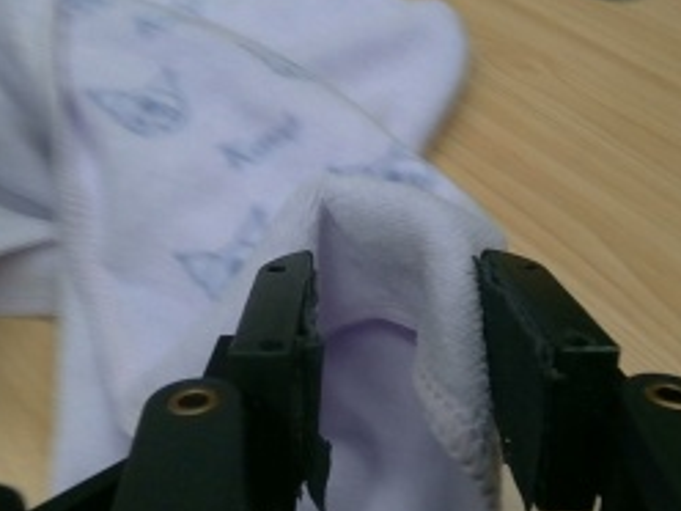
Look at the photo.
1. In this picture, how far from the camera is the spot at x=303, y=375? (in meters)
approx. 0.075 meters
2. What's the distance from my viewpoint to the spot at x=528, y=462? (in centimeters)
approx. 7.5 centimeters
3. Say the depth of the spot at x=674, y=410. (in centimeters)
approx. 6.4 centimeters
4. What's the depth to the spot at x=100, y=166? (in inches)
approx. 7.5 inches
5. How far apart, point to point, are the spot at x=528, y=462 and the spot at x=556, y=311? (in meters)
approx. 0.020 meters
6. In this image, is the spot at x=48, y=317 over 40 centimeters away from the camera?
no
